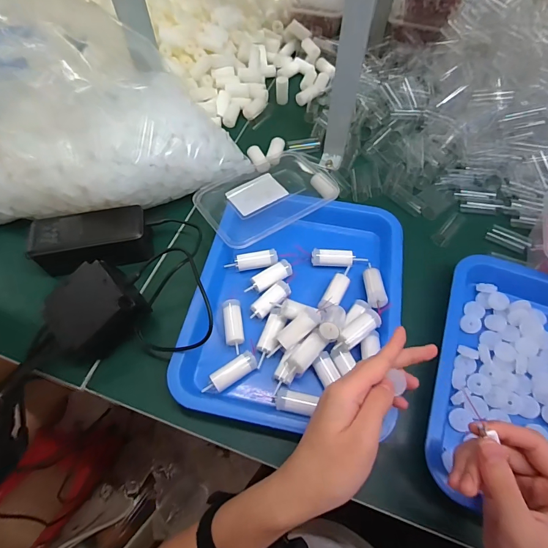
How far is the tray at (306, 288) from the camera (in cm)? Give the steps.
Edges: (183, 321), (401, 319)
Actual size ~ 24.6 cm
Size in the image = sqrt((401 - 183)**2 + (321 - 319)**2) = 218 px
Focal length ~ 350 px
Distance = focal length * actual size / size in the image = 350 * 24.6 / 218 = 39.5 cm
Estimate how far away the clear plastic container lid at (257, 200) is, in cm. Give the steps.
Edges: (211, 228), (325, 167)
Actual size ~ 17.2 cm
Size in the image = sqrt((325 - 211)**2 + (228 - 167)**2) = 129 px
Distance = focal length * actual size / size in the image = 350 * 17.2 / 129 = 46.7 cm
